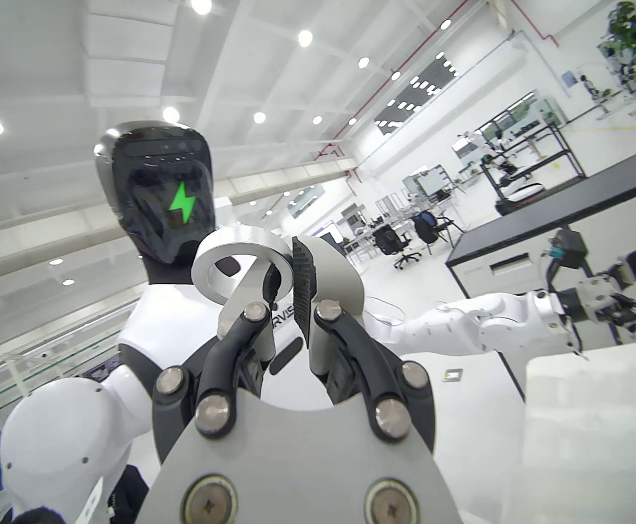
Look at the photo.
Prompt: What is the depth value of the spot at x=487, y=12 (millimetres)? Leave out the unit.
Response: 3858

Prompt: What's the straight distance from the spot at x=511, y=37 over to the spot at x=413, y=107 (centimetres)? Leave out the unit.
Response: 225.2

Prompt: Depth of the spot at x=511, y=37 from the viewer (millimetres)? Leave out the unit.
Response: 3671

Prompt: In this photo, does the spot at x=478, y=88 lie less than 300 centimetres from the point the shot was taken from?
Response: no

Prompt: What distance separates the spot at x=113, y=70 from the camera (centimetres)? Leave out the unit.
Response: 290.9

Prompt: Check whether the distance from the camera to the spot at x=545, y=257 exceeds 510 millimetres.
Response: yes

